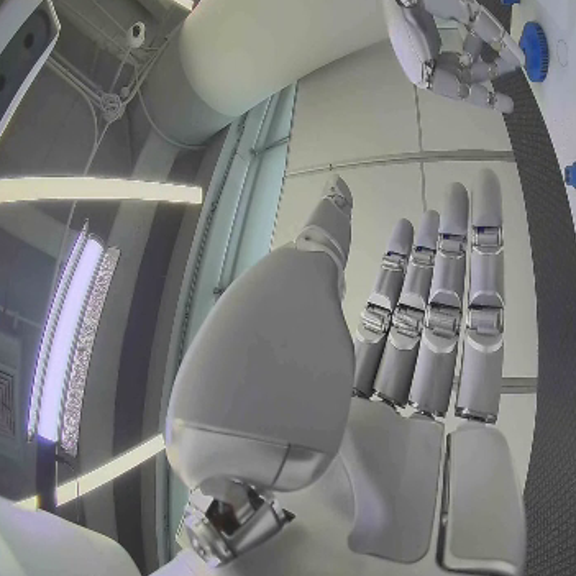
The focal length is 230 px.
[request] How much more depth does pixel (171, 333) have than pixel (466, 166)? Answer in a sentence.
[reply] Measured from the camera, pixel (171, 333) sits behind pixel (466, 166) by 1.00 m.
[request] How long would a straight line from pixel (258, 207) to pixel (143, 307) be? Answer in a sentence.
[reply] The distance separating pixel (258, 207) and pixel (143, 307) is roughly 1.29 m.
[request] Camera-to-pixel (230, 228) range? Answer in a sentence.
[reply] Measured from the camera, pixel (230, 228) is 2.21 m away.
